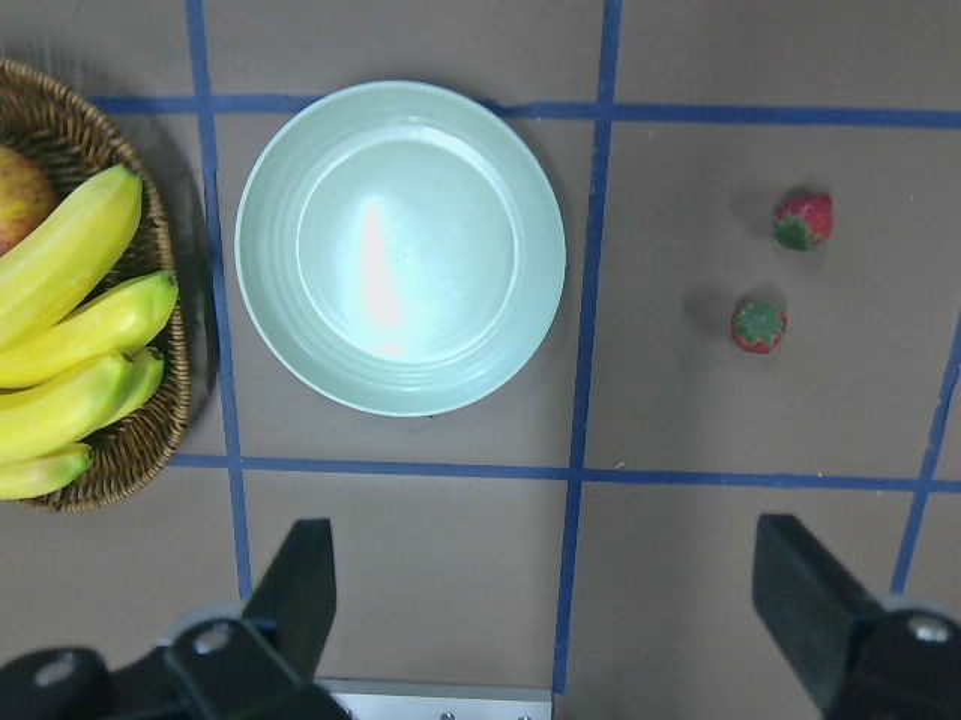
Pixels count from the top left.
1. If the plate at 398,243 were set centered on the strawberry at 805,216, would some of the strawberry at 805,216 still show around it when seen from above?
No
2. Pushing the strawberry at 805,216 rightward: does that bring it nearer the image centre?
No
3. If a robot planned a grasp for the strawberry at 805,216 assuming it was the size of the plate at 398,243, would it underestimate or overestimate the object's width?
Overestimate
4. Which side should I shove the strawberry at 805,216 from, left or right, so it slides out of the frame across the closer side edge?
Left
